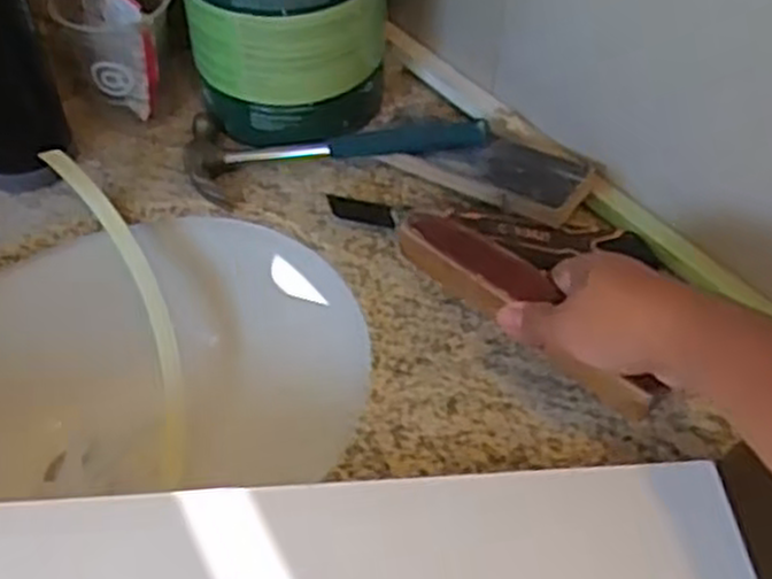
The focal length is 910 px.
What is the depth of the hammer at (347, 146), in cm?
75.3
